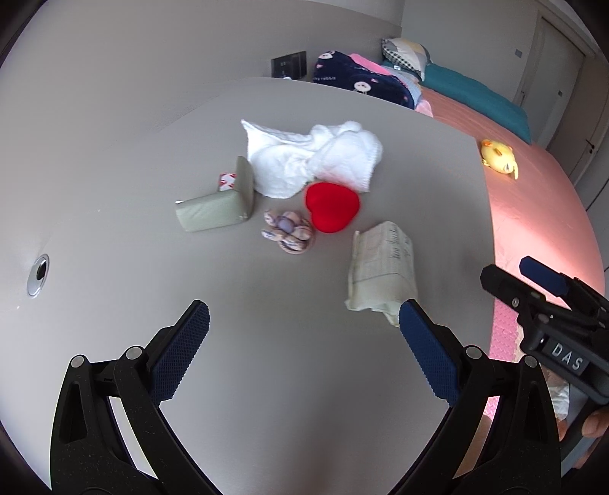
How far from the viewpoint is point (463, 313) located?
0.154m

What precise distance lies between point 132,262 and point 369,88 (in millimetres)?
631

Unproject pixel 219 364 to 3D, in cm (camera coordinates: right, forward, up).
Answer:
(-5.6, 13.1, -7.9)

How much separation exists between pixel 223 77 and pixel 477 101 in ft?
6.134

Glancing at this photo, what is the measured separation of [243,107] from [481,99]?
6.251 feet

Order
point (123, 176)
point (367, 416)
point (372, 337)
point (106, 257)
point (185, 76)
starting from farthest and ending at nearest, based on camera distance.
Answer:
point (185, 76) > point (123, 176) > point (106, 257) > point (372, 337) > point (367, 416)

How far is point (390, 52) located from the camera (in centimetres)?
120.6

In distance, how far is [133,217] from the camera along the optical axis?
0.196 meters

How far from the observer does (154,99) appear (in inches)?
10.26

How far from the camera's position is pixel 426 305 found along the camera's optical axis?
15.9 cm

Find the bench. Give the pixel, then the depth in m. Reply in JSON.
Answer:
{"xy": [304, 381], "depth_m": 0.129}

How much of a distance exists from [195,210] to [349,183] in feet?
0.411

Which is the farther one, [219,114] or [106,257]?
[219,114]

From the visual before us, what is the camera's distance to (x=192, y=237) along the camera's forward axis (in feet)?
0.610

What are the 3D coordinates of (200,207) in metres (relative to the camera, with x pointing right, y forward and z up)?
(-0.082, 0.167, 0.027)

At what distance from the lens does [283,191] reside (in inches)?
8.46

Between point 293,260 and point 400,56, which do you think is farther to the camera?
point 400,56

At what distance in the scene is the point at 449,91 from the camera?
1.266 metres
